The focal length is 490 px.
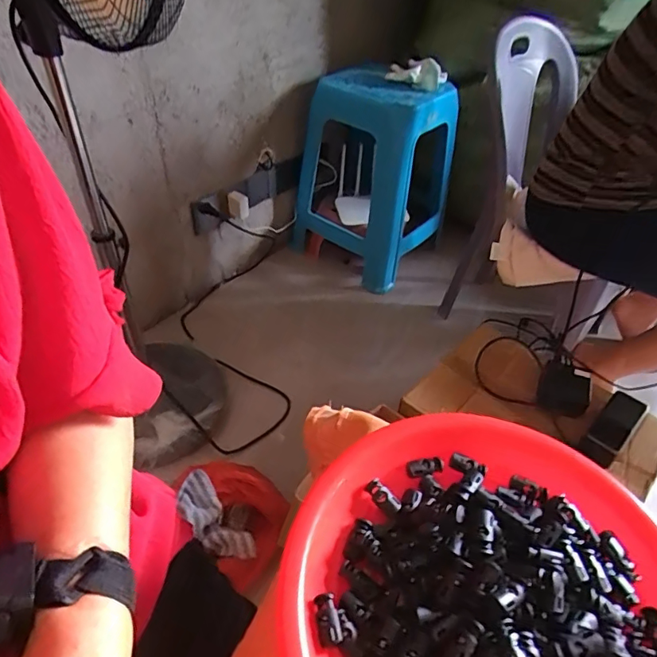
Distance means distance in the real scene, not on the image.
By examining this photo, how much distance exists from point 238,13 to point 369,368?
0.83 metres

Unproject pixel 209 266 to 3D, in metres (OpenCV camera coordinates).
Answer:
(-0.318, -0.165, 1.306)

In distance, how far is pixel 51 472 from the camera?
0.28 m

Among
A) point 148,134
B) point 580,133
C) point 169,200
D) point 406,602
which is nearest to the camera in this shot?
point 406,602

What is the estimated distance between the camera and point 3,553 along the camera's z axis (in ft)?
0.77

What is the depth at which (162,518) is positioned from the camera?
15.67 inches

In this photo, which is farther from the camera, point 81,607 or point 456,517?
point 456,517

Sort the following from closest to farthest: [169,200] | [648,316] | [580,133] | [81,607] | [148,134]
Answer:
[81,607]
[580,133]
[148,134]
[169,200]
[648,316]

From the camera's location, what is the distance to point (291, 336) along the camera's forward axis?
1350 millimetres

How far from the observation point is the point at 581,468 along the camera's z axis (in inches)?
14.20

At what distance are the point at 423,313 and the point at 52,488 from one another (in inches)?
43.98

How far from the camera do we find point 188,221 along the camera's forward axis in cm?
112.8

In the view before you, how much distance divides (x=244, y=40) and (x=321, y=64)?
8.43 inches

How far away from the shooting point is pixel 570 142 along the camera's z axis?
2.789ft

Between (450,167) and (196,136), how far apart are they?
684 mm

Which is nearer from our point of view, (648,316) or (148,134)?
(148,134)

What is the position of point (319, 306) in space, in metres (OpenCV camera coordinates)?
(-0.025, -0.061, 1.355)

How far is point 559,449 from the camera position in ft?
1.22

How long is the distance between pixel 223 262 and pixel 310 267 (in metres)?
0.24

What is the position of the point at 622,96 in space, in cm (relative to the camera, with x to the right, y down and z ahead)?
(45.8, -36.2, 76.3)

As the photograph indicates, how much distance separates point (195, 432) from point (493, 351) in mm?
587

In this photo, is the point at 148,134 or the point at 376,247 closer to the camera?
the point at 148,134

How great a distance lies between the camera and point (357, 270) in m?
1.42
